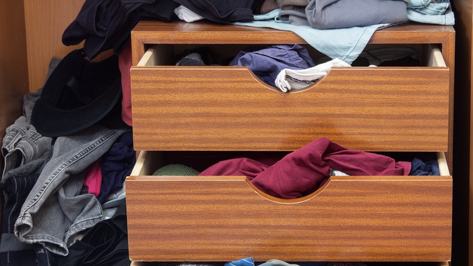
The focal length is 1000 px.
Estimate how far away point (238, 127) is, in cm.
197.8
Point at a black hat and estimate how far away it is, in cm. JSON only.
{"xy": [77, 95], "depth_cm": 241.1}
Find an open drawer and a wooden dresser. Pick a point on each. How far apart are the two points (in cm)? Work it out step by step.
Open drawer: pixel (288, 221), depth: about 191.6 cm
Wooden dresser: pixel (288, 128), depth: about 197.9 cm
Offset across the image: about 18.0 cm
Depth offset = 197.9 - 191.6 = 6.3 cm
Distance = sqrt(offset across the image^2 + depth offset^2) = sqrt(18.0^2 + 6.3^2) = 19.1 cm
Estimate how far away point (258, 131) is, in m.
1.981
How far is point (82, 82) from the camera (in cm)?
242.3
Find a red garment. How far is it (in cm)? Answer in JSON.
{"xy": [308, 169], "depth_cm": 192.0}
